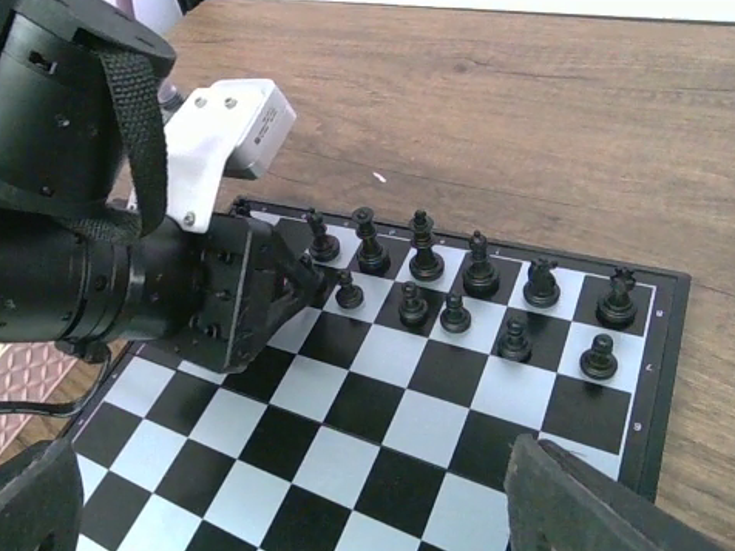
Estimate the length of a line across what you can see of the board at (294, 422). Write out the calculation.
True size ≈ 29.2 cm
Edges: (76, 422), (666, 422)
Size in pixels = 666 - 76 = 590 px
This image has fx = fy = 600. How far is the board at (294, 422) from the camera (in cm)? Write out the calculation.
Distance = focal length * true size / size in pixels = 600 * 29.2 / 590 = 29.7 cm
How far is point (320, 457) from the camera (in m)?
0.28
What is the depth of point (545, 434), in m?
0.27
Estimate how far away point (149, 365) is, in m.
0.35
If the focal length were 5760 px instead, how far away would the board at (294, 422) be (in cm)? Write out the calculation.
Distance = focal length * true size / size in pixels = 5760 * 29.2 / 590 = 285.1 cm
